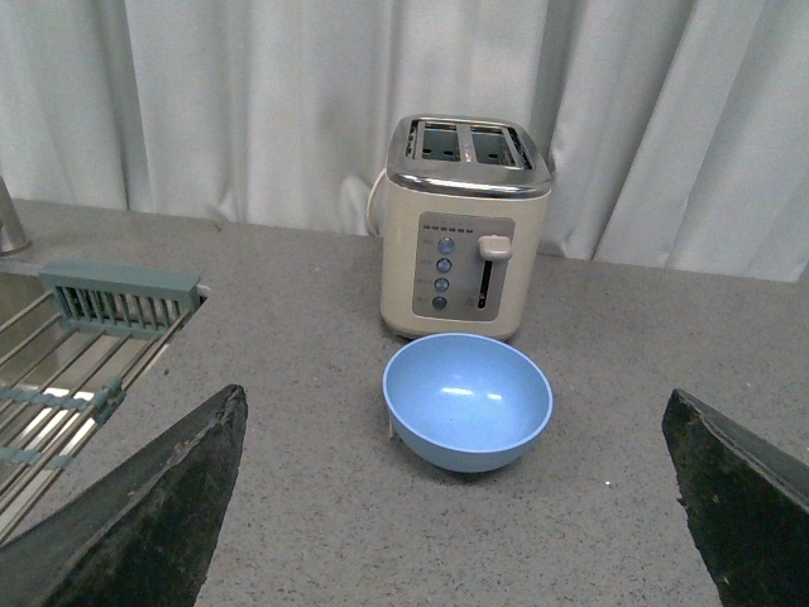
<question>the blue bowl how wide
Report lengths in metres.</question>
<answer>0.131</answer>
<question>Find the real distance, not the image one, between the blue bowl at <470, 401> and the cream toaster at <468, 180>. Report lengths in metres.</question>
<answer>0.197</answer>
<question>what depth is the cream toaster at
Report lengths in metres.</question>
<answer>0.434</answer>
